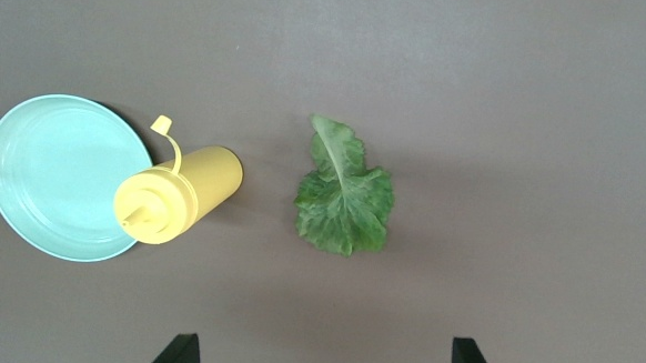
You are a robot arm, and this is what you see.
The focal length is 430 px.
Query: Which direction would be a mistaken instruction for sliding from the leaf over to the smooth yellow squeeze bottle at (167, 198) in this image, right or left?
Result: right
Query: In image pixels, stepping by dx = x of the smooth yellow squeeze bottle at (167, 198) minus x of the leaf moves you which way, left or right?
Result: left
